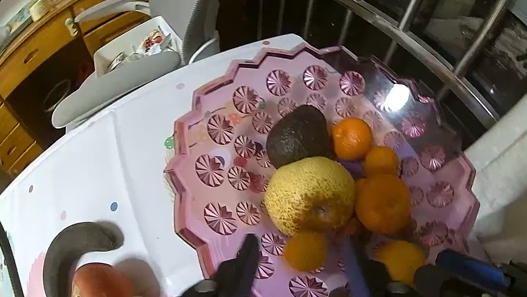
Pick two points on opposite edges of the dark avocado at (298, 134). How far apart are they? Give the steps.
Real span ≈ 5.8 cm
Endpoints: (266, 141), (328, 129)
Span in the image = √((328 - 266)² + (141 - 129)²) = 63 px
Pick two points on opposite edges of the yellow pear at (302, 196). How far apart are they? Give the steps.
Real span ≈ 6.8 cm
Endpoints: (264, 201), (355, 191)
Span in the image = √((355 - 264)² + (201 - 191)²) = 92 px
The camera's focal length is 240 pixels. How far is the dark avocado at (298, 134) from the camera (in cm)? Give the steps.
Depth = focal length × real span / span in the image = 240 × 5.8 / 63 = 22.1 cm
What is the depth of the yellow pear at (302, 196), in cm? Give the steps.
Depth = focal length × real span / span in the image = 240 × 6.8 / 92 = 17.7 cm
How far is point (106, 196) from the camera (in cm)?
20.8
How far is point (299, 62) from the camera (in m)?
0.244
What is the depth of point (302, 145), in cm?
20.1
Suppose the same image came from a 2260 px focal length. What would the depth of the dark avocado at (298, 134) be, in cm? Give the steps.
Depth = focal length × real span / span in the image = 2260 × 5.8 / 63 = 208.1 cm
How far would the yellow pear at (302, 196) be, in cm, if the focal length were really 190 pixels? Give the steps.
Depth = focal length × real span / span in the image = 190 × 6.8 / 92 = 14.0 cm
